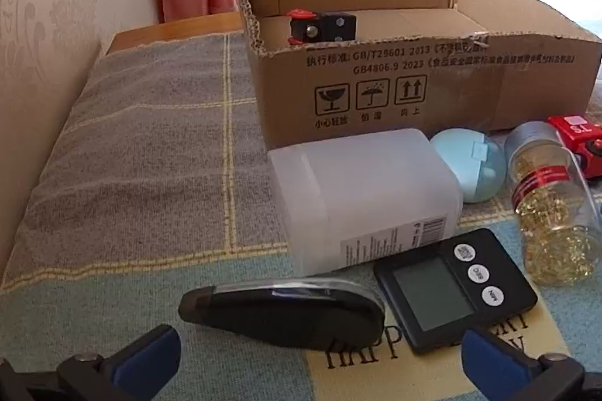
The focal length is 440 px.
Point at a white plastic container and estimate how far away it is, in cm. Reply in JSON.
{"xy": [356, 199], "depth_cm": 18.9}
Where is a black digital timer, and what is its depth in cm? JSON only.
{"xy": [444, 289], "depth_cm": 19.5}
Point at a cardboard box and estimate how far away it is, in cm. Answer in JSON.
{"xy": [450, 46], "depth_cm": 23.0}
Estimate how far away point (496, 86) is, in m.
0.256
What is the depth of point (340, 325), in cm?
16.7
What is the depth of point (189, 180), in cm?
25.2
